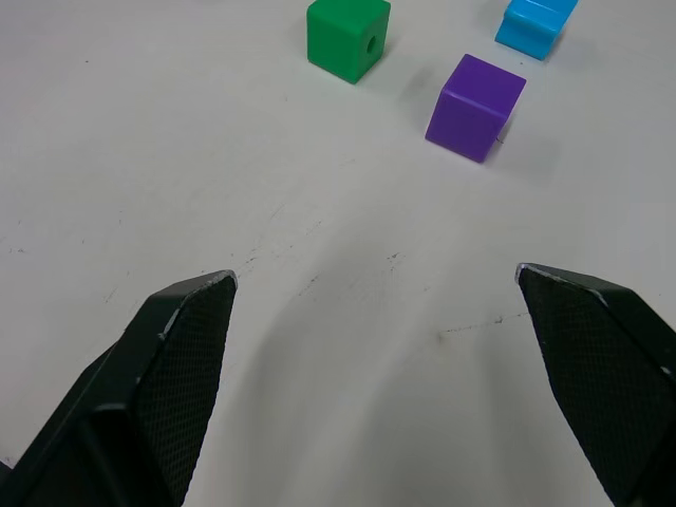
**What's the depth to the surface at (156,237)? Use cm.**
15.2

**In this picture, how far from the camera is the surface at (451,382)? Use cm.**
13.4

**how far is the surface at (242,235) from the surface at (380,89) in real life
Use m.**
0.104

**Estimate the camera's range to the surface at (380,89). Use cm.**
20.2

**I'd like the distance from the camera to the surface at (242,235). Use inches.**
6.1

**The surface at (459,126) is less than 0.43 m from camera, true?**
Yep.

